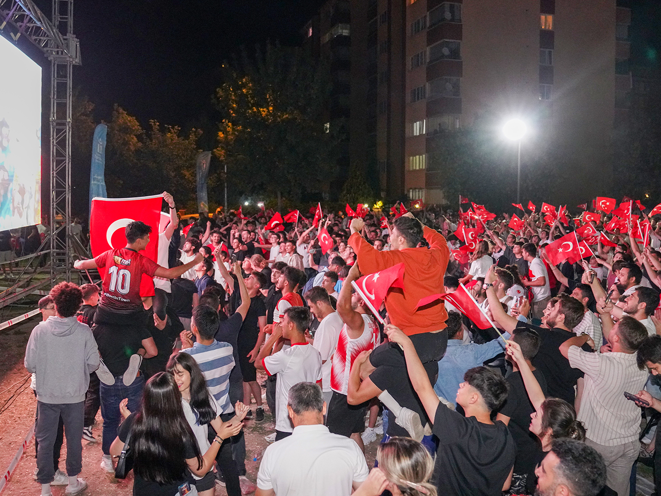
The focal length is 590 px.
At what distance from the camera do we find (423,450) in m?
2.88

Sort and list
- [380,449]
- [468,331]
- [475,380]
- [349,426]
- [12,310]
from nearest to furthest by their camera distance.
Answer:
[380,449] → [475,380] → [349,426] → [468,331] → [12,310]

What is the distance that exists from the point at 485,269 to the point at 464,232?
3036 mm

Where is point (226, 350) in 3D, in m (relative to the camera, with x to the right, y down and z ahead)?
(-0.90, 0.89, 5.16)

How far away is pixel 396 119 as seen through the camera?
4838cm

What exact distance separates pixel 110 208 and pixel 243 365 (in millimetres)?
2830

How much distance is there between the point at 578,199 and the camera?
43.9 meters

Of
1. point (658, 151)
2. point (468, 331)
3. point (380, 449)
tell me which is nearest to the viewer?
point (380, 449)

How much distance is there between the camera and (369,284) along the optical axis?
4.21 metres

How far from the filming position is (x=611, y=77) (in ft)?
147

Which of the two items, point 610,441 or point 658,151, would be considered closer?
point 610,441

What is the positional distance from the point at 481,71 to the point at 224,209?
21.2 metres

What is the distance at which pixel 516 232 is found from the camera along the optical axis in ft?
53.3

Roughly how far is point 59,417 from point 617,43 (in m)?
49.8

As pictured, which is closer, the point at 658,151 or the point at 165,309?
the point at 165,309

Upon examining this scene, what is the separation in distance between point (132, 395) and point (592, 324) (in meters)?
4.95

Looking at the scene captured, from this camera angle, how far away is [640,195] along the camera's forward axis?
36.5 m

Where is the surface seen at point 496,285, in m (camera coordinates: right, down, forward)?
(2.17, 0.49, 7.77)

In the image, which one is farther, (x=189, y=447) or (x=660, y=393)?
(x=660, y=393)

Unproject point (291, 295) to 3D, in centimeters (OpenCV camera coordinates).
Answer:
(-49, 58, 732)

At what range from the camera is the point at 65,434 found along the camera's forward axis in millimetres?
5717

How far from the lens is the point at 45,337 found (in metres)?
5.44

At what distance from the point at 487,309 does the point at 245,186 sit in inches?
1467
